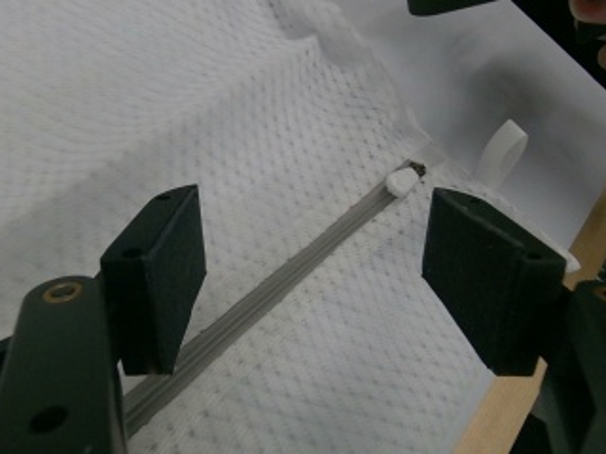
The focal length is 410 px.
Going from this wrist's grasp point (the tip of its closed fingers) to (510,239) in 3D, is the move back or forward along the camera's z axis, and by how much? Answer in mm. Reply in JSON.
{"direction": "back", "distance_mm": 29}

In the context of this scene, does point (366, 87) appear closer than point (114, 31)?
No

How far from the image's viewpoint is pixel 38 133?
148mm

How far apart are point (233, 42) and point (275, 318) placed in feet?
0.447

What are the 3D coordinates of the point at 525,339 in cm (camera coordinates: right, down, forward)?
(4.4, 2.3, 8.3)

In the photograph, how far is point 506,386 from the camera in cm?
18.0

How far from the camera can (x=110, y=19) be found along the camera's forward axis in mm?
180

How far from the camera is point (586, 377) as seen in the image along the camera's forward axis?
0.211 feet

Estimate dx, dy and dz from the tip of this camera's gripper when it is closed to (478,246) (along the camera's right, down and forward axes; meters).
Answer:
(0.033, 0.002, -0.020)

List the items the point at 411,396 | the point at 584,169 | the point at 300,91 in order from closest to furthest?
the point at 411,396 < the point at 300,91 < the point at 584,169

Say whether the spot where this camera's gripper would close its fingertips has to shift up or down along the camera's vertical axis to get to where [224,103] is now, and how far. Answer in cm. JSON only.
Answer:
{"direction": "up", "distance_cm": 5.8}

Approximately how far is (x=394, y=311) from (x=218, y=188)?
89 millimetres

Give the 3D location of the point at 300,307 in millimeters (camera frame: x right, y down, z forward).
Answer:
(-1, 31, 157)

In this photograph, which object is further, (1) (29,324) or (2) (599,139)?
(2) (599,139)

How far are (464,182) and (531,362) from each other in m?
0.135

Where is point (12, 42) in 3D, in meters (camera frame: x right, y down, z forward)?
(-0.116, -0.074, 0.159)

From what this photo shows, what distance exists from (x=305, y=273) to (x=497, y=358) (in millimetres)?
88

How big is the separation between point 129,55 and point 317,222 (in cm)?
11.0

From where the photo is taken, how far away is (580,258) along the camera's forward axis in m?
0.240

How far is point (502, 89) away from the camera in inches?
10.60

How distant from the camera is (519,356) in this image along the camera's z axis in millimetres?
85

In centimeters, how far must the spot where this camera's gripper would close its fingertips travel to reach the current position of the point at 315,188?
7.4

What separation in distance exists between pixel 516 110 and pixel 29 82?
26.6cm

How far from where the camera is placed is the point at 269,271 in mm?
159

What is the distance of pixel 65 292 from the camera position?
0.073 metres

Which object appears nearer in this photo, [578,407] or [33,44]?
[578,407]

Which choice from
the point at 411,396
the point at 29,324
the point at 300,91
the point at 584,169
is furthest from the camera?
the point at 584,169
